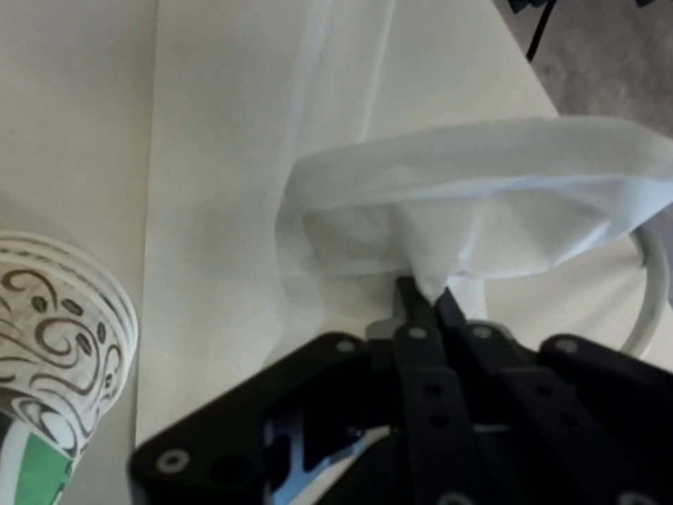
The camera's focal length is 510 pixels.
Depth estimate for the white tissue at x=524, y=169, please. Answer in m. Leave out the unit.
0.155
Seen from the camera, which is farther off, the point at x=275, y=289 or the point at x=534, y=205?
point at x=275, y=289
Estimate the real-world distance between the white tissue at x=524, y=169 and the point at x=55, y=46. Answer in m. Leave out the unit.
0.161
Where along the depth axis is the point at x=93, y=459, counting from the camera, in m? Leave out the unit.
0.265
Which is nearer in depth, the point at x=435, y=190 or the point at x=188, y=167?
point at x=435, y=190
